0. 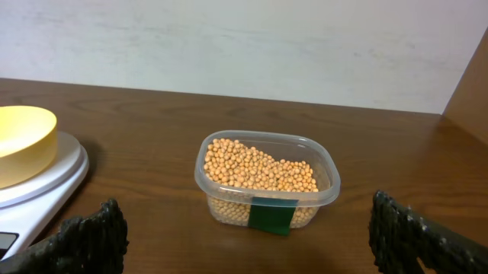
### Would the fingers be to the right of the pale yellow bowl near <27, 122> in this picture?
Yep.

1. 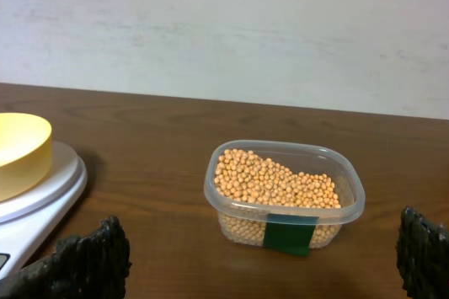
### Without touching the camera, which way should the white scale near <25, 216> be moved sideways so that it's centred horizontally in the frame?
Right.

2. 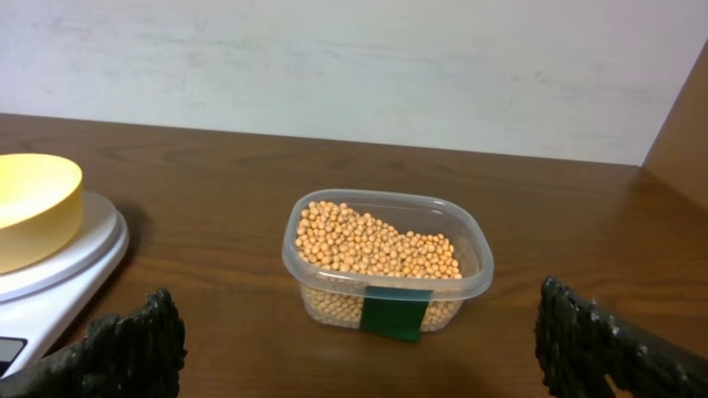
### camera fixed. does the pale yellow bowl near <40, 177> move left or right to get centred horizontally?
Right.

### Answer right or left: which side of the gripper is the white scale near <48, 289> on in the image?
Left.

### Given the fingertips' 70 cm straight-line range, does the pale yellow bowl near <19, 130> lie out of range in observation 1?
Nope.

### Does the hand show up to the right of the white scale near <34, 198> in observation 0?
Yep.

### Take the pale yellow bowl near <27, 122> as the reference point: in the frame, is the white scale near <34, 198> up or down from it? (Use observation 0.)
Down.

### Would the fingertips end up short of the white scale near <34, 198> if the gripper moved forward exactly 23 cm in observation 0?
Nope.

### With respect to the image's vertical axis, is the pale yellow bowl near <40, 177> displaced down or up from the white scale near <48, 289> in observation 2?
Up.

